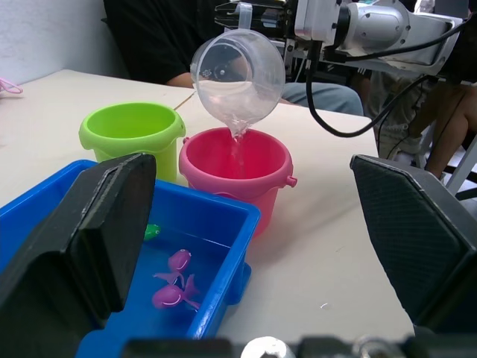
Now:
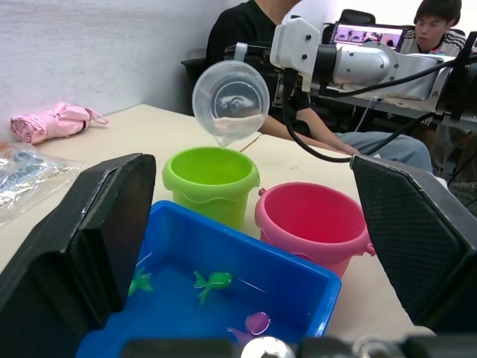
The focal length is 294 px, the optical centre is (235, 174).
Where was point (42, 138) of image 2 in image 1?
out of view
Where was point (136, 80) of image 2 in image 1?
[50, 42]
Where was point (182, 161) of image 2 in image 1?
[100, 119]
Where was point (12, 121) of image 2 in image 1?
out of view
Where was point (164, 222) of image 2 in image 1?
hidden
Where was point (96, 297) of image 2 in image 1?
on the gripper
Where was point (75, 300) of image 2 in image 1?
on the gripper
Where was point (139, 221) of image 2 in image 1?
on the gripper
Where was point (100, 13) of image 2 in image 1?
out of view
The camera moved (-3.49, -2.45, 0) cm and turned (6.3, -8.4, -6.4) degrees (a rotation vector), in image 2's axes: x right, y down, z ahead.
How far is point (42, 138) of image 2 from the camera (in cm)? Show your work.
Match in image 1: out of view, so can't triangulate
Depth by eye ≈ 59.6 cm
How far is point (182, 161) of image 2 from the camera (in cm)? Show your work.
Match in image 1: (100, 119)
Lens distortion: small
Corrected for the turn = (100, 119) rotated by (-6.3, 8.4, 6.4) degrees = (156, 143)
Parallax in x = 156 − 182 = -26 px
Pixels from centre = 156 − 235 = -79 px
Depth = (focal length × move right − pixels from centre × move ahead) ÷ parallax = (294 × (-3.49) − (-79) × 0) ÷ (-26) = (-1026.06 − 0) ÷ (-26) = -1026.06 ÷ (-26) = 39.5 cm
